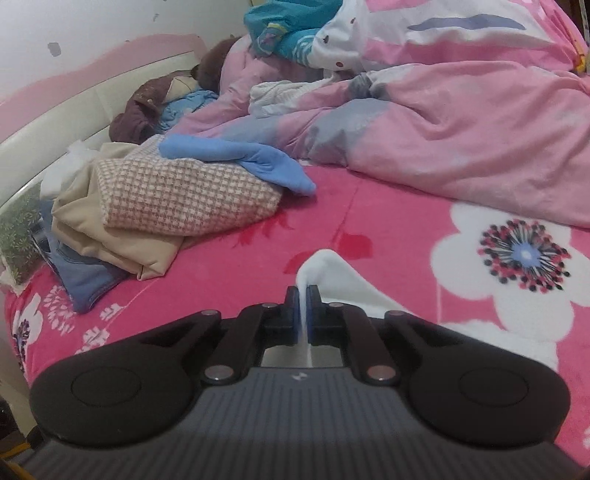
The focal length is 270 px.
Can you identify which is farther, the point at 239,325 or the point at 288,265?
the point at 288,265

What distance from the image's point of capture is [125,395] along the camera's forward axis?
0.043 m

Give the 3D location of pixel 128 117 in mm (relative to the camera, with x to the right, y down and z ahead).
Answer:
(-635, -412, 815)

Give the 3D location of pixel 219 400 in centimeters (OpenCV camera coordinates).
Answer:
(-1.7, 3.6, 4.9)

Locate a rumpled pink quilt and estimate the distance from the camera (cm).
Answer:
[461, 148], 35.4 cm

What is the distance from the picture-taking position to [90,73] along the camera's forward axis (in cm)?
77.5

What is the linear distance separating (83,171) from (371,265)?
51.5 centimetres

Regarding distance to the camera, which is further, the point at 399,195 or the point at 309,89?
the point at 309,89

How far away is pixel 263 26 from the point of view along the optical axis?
705 millimetres

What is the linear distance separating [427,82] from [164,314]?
57.3cm

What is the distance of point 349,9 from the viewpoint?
1.784ft

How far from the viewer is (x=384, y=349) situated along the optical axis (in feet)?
0.216

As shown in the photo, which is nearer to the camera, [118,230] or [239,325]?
[239,325]

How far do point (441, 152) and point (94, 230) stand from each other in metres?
0.556

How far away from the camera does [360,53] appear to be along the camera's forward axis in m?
0.569

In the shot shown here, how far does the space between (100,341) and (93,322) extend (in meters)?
0.057

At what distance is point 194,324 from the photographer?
3.03 inches

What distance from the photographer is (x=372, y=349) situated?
0.066 meters
